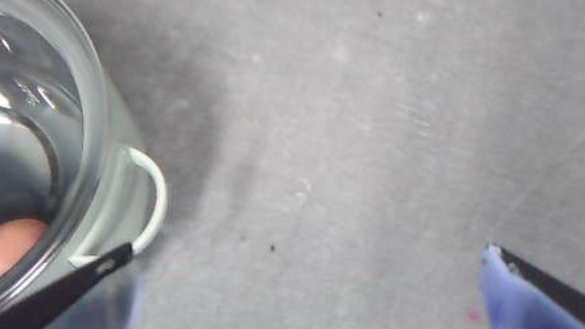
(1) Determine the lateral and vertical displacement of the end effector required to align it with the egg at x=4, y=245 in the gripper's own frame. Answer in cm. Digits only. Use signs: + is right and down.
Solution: (-18.9, 11.9)
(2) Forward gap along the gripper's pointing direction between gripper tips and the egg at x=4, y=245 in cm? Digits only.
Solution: 20.5
